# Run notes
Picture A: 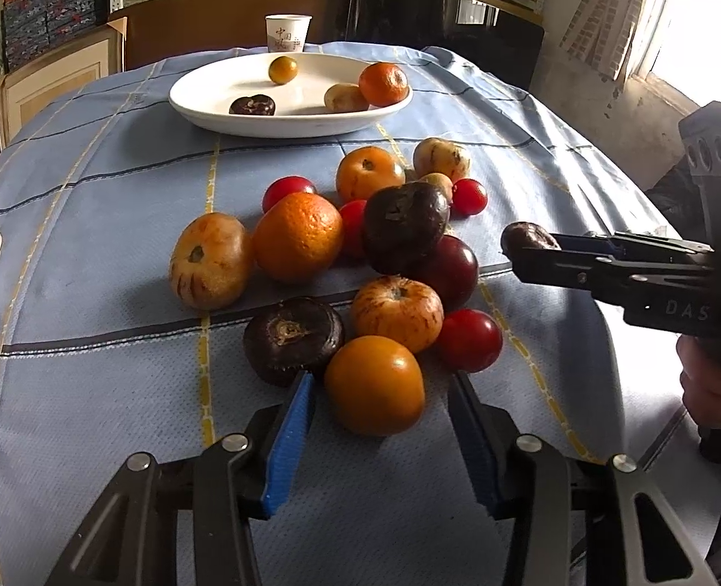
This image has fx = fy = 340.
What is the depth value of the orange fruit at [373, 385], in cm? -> 11.1 cm
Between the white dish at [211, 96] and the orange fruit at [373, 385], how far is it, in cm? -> 36.3 cm
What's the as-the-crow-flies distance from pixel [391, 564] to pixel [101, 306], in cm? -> 18.9 cm
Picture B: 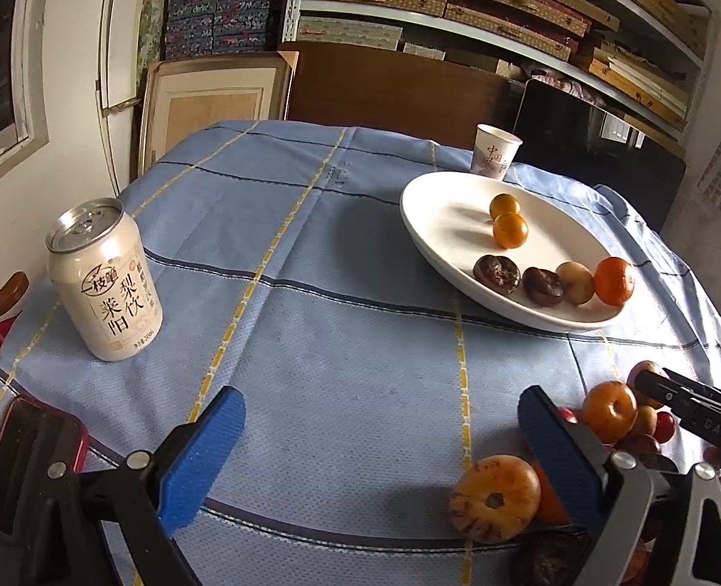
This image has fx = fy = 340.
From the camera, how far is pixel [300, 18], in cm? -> 95.7 cm
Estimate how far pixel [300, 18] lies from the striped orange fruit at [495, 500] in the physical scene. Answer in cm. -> 145.3 cm
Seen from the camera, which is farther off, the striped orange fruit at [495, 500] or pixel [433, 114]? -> pixel [433, 114]
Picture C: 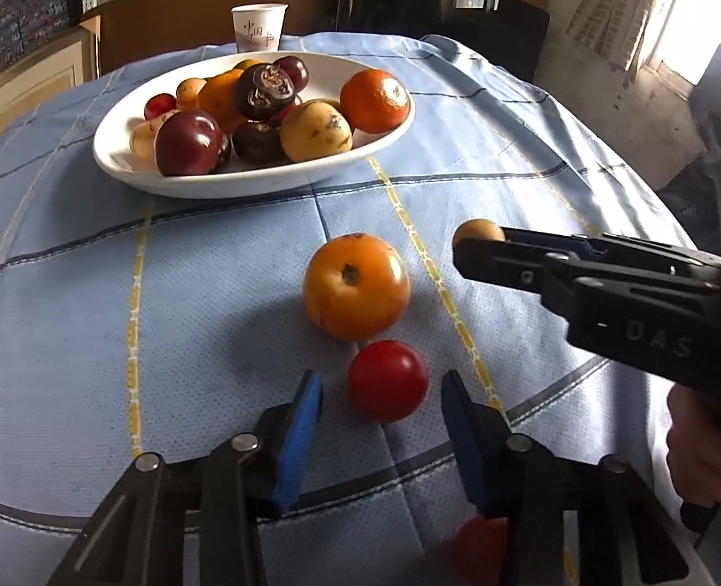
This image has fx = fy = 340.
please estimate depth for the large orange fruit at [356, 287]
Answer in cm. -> 12.7 cm
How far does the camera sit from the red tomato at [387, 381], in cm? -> 11.6 cm
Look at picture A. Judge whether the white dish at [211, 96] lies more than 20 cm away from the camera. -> yes
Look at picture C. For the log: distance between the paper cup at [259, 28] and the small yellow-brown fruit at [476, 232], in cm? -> 38.9 cm
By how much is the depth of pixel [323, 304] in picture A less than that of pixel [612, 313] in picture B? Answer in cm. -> 9.1 cm
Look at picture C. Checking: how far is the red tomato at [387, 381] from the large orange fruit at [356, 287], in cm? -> 3.7 cm
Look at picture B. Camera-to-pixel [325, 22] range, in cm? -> 96.9 cm
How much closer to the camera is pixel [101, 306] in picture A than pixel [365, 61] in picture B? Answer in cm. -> 89.2 cm
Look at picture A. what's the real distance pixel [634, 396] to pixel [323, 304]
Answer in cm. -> 18.8 cm
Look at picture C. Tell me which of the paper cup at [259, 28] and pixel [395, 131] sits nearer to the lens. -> pixel [395, 131]
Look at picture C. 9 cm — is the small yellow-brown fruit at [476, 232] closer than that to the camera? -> no
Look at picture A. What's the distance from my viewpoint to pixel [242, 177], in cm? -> 22.8 cm
